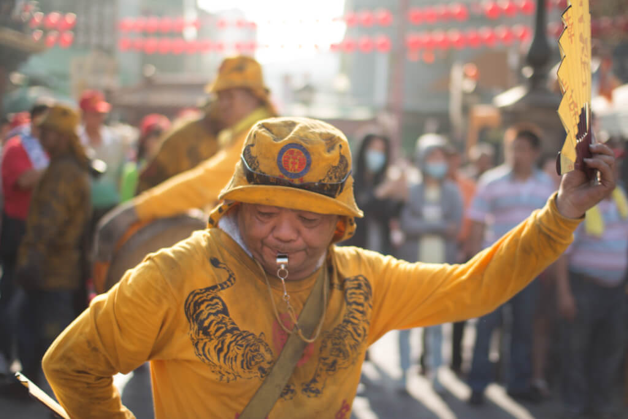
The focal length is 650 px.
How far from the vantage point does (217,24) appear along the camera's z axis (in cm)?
1555

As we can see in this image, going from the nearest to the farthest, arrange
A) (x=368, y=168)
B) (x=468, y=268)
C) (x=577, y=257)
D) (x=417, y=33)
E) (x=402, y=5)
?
1. (x=468, y=268)
2. (x=577, y=257)
3. (x=368, y=168)
4. (x=402, y=5)
5. (x=417, y=33)

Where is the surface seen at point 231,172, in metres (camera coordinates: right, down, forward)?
(-0.42, -0.19, 3.31)

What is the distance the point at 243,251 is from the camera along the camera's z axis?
196cm

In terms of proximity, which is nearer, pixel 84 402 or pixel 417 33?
pixel 84 402

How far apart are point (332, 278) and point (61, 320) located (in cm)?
292

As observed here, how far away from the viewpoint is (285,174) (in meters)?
1.81

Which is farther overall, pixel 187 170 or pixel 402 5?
pixel 402 5

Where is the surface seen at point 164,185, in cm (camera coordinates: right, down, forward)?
(-75, -12, 327)

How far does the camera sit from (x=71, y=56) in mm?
25266

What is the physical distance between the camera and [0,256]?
16.4 ft

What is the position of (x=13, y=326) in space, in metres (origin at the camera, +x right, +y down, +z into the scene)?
(-2.34, 0.91, 5.10)

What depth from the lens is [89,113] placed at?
666cm

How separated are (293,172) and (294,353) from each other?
52cm

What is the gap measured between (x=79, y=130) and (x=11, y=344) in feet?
6.22

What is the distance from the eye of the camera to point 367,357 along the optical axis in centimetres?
616

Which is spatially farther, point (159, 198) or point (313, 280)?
point (159, 198)

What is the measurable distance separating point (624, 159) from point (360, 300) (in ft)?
15.7

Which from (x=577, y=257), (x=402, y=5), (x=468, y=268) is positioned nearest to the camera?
(x=468, y=268)

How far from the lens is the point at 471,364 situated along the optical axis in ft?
17.1

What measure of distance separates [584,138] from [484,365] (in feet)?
12.0

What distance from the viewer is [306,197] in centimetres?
180

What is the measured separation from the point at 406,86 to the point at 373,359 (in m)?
39.0
